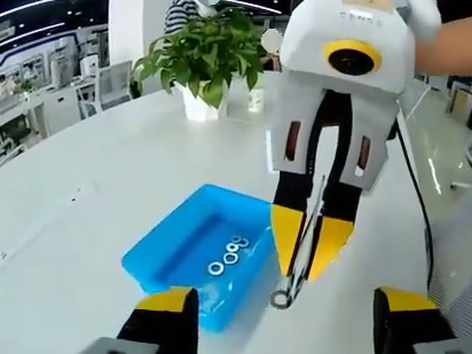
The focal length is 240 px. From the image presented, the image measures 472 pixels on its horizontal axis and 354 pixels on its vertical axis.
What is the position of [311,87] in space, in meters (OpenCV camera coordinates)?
(0.047, -0.058, 0.144)

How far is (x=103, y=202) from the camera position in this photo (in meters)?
0.400

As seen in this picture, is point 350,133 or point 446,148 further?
point 446,148

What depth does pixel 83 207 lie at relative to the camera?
1.263ft

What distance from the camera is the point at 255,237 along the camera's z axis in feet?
1.033

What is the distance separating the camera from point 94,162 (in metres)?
0.534

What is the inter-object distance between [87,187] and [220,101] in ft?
1.278

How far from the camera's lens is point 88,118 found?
0.900 metres

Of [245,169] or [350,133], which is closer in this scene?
[350,133]

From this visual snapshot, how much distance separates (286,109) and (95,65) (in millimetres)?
3495

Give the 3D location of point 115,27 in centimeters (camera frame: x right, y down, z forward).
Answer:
(-184.9, -209.7, 270.3)

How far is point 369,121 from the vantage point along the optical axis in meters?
0.134

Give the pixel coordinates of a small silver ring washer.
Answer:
(280, 299)

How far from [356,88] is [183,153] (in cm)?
45.7

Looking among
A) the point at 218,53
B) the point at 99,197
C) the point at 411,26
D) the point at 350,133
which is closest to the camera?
the point at 411,26

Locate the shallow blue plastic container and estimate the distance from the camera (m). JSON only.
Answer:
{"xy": [178, 275], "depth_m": 0.268}

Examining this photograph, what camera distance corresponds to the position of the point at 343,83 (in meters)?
0.134

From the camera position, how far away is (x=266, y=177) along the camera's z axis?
1.465ft

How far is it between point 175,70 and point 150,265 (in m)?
0.497
